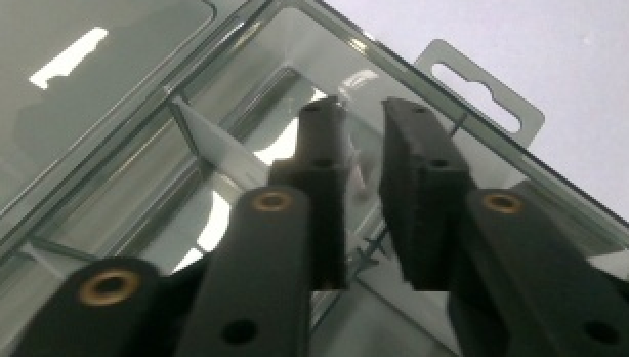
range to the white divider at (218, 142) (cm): 11.5
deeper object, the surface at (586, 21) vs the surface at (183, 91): surface at (586, 21)
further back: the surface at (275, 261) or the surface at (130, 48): surface at (130, 48)
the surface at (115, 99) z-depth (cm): 15.6
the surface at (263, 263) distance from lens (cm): 6.6
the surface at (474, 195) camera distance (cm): 8.0
